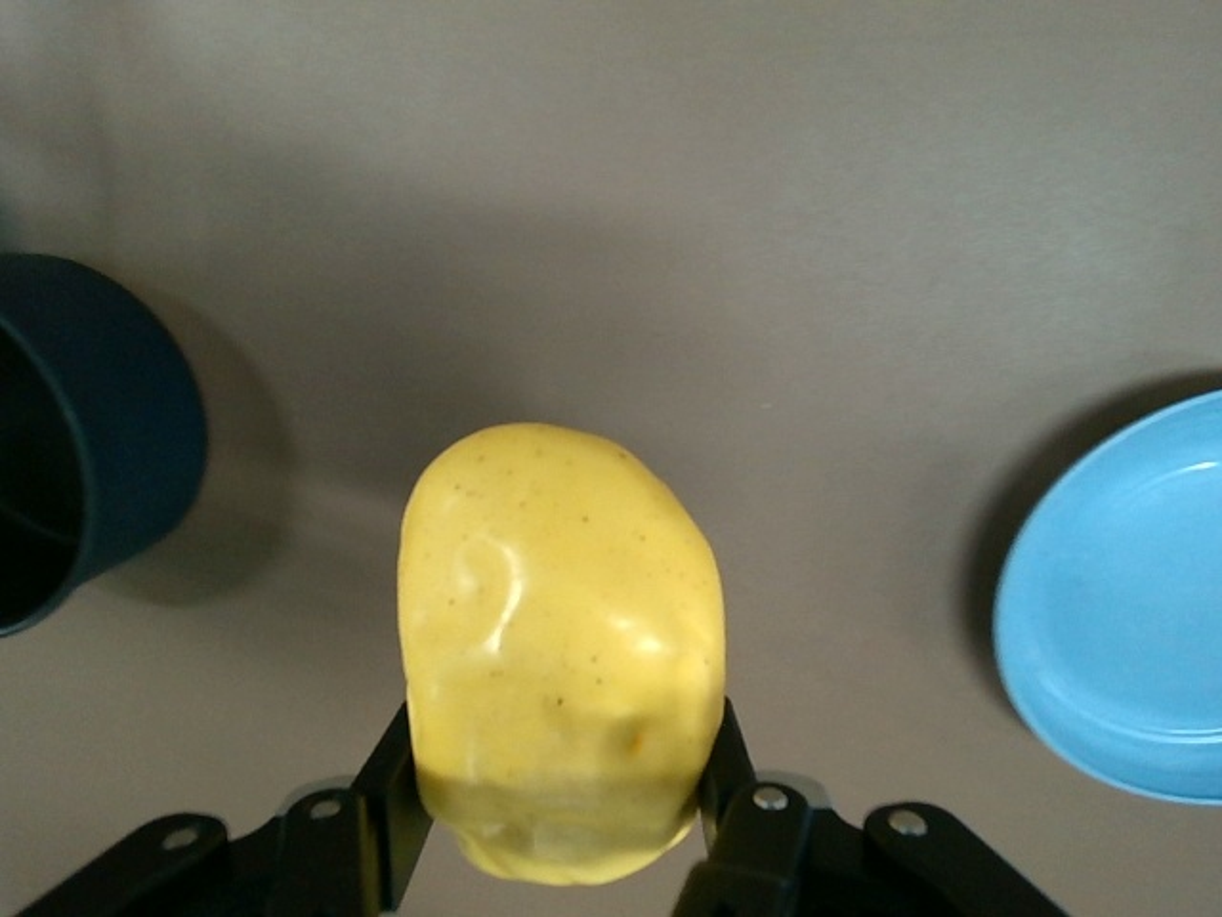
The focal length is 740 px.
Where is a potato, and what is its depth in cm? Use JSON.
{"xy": [562, 621], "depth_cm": 12.5}
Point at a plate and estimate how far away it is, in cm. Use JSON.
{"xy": [1110, 587], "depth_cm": 33.1}
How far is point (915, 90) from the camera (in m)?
0.292
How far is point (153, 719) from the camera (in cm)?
43.8
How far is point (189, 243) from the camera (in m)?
0.348
